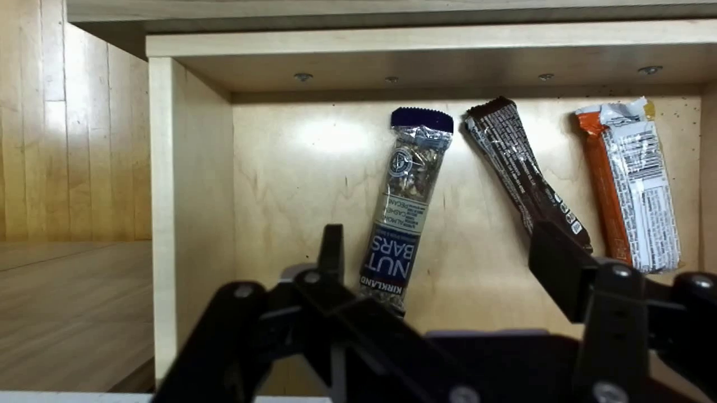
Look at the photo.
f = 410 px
> At what distance from the camera does the open drawer at (192, 224) appear?
246 mm
> How far into the scene is point (40, 68), counting from the camera?
1054 mm
> How much distance separates the camera from point (482, 72)?
258 mm
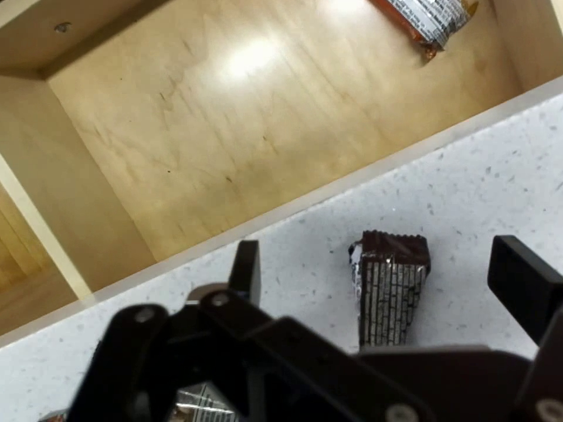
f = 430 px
> At what distance from the camera does point (166, 217) appear?
392 mm
> How far into the scene is the dark-wrapped bar at (392, 293), counting from the camera?
183 mm
> How much distance separates the camera from point (51, 354)?
259 mm
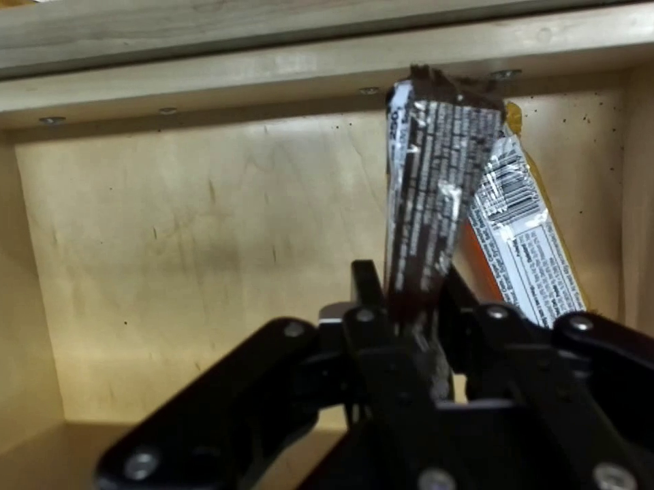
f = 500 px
> At what distance from the camera does the open wooden drawer at (198, 224) appear?
291 mm
> How far into the scene is point (97, 337), counting from the camera?
319 mm
> How much distance separates the camera from point (533, 399)?
88 mm
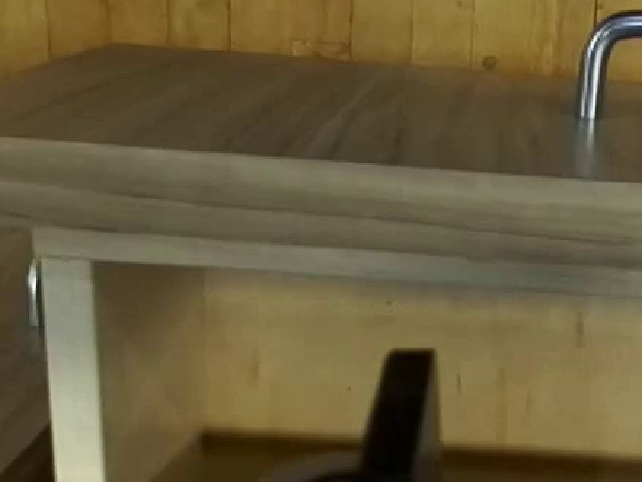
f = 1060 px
> At what distance from the camera does point (361, 289) appear?
357 mm
> How far into the scene is point (518, 476), counting from the camera?
366 mm
> How much distance separates the camera from point (466, 447)?
366 mm
